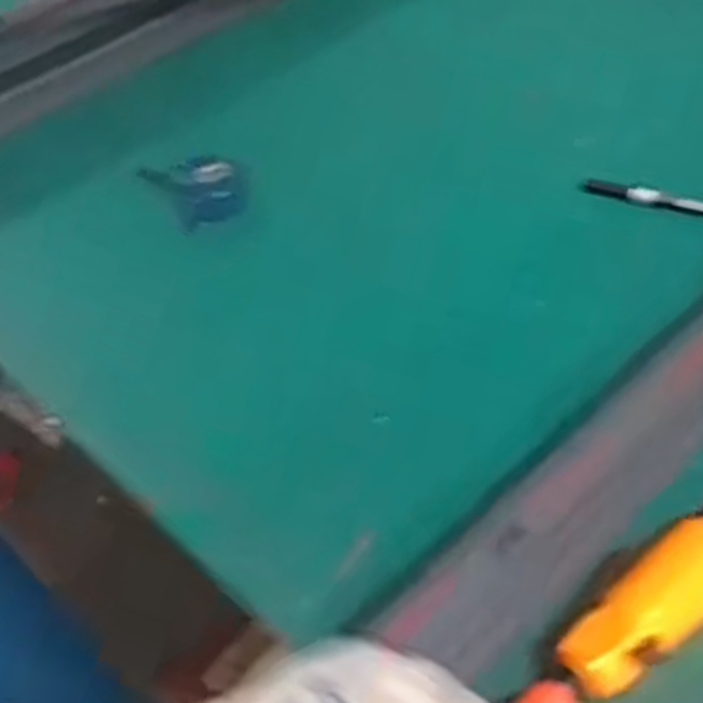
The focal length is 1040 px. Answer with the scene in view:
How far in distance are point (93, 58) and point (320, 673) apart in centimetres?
81.9

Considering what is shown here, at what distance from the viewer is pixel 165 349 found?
0.896 meters

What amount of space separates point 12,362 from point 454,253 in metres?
0.396

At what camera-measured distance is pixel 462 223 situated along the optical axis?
94.3cm

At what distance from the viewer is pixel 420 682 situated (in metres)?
0.400

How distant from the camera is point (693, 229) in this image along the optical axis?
36.23 inches

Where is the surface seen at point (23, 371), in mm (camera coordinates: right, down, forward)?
(-279, 17, 864)

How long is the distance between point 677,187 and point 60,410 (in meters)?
0.586

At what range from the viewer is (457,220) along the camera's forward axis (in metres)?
0.946

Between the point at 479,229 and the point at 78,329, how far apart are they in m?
0.366

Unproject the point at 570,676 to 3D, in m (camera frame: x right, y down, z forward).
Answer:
(0.122, 0.182, 0.609)

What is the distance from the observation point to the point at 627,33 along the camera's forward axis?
1197mm

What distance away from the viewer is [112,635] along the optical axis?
1.490 metres

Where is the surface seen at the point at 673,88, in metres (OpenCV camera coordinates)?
(0.336, -0.277, 1.107)

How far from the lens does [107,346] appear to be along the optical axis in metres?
0.886

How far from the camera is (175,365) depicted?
2.936 ft
